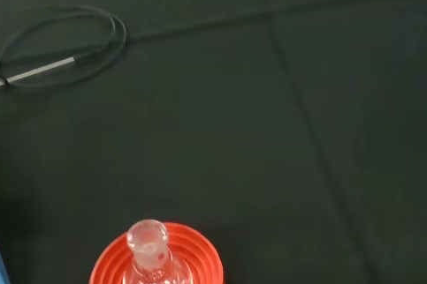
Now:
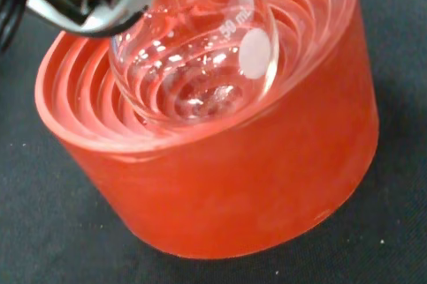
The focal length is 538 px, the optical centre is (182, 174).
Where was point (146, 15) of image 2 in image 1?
[143, 278]
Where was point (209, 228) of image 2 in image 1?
out of view
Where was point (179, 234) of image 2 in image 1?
out of view
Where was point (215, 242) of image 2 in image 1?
out of view
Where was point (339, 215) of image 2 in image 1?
out of view
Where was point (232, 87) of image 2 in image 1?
out of view
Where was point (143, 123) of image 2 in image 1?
out of view
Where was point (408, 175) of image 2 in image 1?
out of view
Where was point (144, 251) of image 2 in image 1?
out of view
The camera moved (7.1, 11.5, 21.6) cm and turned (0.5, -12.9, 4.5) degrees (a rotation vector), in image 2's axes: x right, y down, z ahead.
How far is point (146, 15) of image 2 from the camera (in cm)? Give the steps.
Match in image 1: (143, 278)
Lens distortion: small
Without the rotation = (143, 278) rotated by (-0.5, 12.9, -4.5) degrees = (273, 282)
Disparity in y = 282 − 15 = 267 px
Pixels from centre = 282 − 174 = 108 px
Depth = (focal length × move down − pixels from centre × move ahead) / disparity = (538 × 11.5 − 108 × 21.6) / 267 = (6187 − 2332.8) / 267 = 3854.2 / 267 = 14.4 cm
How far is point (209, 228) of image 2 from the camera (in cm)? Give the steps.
Match in image 1: out of view, so can't triangulate
Depth by eye ≈ 14.6 cm
